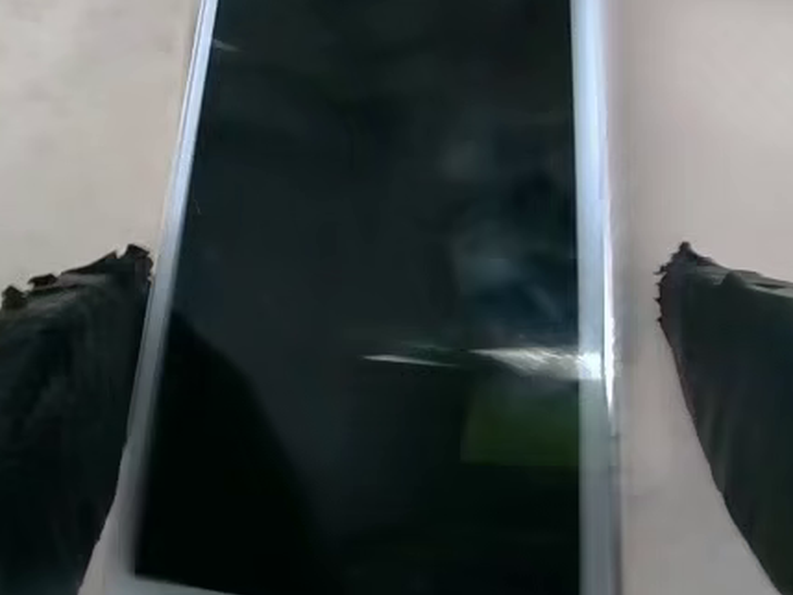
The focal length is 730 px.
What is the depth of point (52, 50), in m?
0.115
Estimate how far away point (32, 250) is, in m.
0.108
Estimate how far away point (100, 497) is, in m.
0.081
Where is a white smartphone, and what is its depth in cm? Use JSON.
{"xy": [387, 267], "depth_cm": 8.9}
